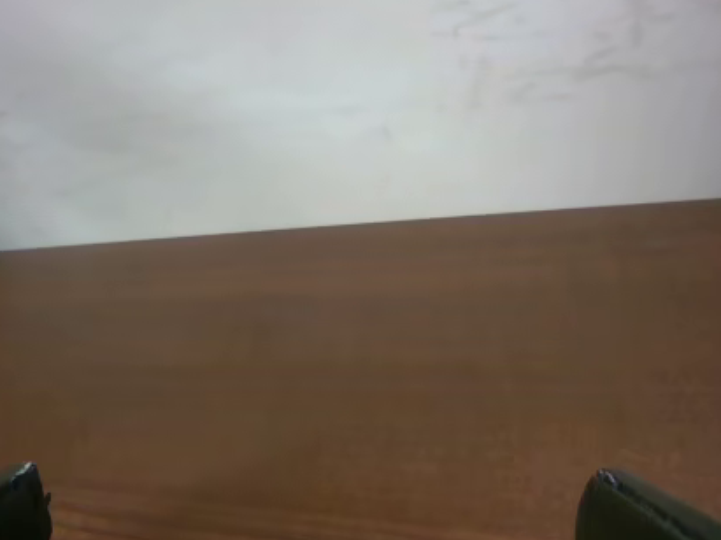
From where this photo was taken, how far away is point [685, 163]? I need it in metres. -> 0.568
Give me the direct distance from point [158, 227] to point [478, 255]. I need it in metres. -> 0.382
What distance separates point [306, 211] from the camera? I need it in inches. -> 25.3
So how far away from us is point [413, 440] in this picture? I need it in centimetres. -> 34.0
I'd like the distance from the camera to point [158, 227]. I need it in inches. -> 26.7
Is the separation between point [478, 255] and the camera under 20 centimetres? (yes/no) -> no
